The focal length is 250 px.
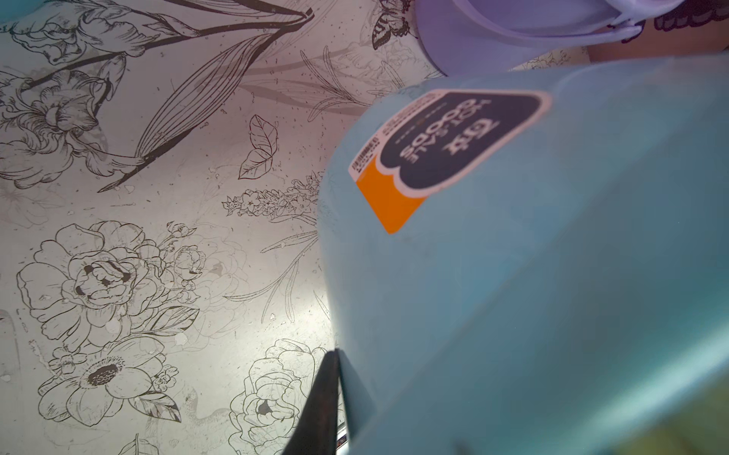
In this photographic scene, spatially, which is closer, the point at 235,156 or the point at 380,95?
the point at 235,156

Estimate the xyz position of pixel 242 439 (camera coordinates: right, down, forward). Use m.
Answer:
(-0.120, 0.221, 0.278)

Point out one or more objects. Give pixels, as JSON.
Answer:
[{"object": "bucket", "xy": [513, 256]}]

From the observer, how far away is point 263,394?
0.28 meters

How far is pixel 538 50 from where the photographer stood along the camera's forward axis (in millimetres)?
270

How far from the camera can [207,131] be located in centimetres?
25.9

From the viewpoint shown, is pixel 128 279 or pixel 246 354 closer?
pixel 128 279

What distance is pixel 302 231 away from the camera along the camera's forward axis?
0.29m

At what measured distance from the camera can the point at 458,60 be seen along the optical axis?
0.31 m

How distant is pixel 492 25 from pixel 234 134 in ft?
0.86

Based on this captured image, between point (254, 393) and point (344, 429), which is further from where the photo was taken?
point (254, 393)

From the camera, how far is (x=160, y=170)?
9.73 inches

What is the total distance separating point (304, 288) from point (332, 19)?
11.57 inches

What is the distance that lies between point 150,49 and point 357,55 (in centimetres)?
21.0

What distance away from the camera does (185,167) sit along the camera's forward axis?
254mm

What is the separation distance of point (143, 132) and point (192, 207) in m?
0.08

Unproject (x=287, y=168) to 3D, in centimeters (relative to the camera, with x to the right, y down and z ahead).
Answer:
(-7.2, -5.7, 28.5)

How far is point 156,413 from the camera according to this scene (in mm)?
252
